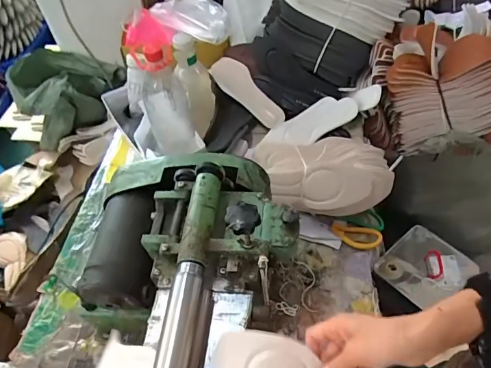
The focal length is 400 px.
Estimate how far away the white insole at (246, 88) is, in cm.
99.7
